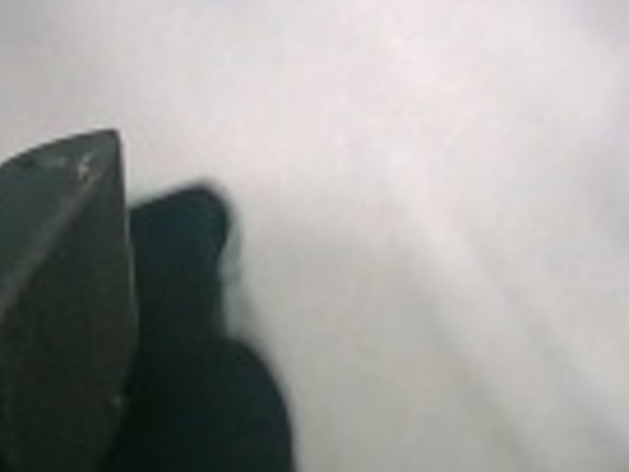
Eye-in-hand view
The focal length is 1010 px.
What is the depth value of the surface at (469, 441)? 16.6 cm.
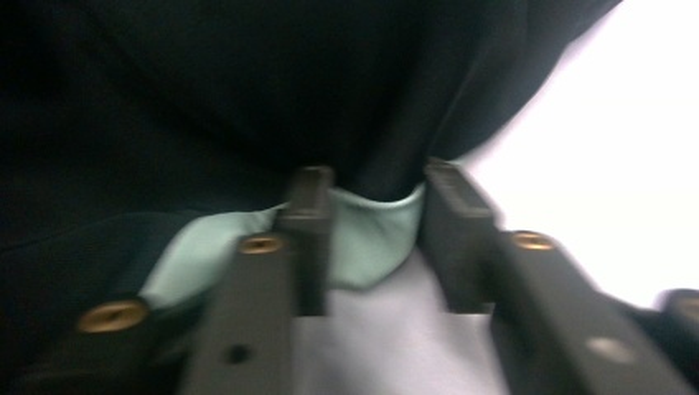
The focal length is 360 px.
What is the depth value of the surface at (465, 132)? 11.3 cm.
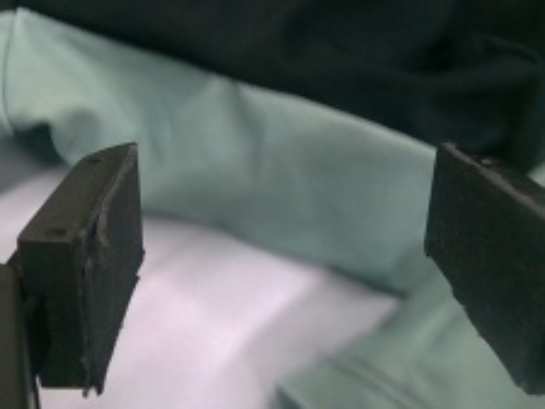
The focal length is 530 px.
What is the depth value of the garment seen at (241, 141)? 13.4 cm.
